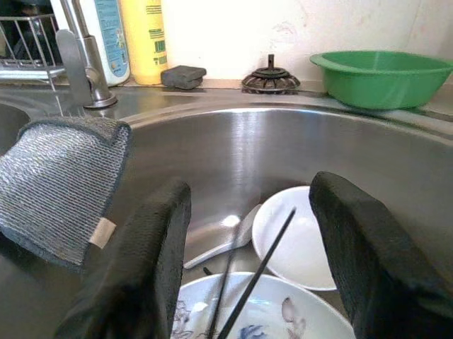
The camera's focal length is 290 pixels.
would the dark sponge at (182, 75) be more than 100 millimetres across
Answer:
No.
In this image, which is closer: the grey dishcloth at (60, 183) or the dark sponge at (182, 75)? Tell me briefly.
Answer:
Closer: the grey dishcloth
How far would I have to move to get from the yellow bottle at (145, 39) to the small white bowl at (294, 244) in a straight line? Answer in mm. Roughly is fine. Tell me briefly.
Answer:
Best guess: 307 millimetres.
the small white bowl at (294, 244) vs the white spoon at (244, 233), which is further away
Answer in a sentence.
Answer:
That's the white spoon.
